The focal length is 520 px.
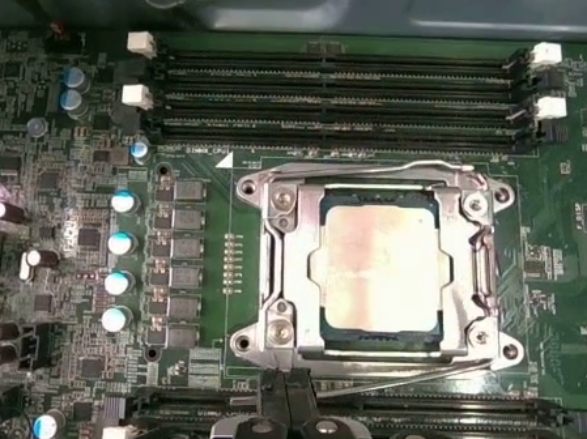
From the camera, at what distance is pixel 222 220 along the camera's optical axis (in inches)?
7.47

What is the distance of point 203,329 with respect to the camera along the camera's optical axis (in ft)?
0.60

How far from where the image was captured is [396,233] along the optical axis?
185mm

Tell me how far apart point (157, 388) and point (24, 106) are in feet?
0.38

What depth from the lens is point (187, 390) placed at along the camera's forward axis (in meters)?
0.18

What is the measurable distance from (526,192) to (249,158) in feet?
0.34

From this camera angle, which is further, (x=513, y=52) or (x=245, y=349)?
(x=513, y=52)

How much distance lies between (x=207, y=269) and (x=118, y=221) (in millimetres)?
37

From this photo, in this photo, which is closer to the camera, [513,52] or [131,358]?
[131,358]

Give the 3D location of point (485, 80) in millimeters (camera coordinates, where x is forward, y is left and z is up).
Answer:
(203, -74, 54)

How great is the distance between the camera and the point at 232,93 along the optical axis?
0.19 m

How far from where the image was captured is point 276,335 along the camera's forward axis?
18.1 cm

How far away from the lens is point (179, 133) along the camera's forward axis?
0.19 m

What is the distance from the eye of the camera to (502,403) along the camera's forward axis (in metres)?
0.19

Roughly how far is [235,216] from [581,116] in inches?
5.44

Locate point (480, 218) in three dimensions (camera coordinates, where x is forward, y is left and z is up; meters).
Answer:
(0.191, -0.066, 0.000)

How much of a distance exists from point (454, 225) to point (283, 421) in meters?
0.10

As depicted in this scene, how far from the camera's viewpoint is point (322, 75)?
7.81 inches

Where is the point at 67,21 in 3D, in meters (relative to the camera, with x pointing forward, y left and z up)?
(0.189, 0.087, 0.076)

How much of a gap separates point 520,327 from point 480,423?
0.04 m
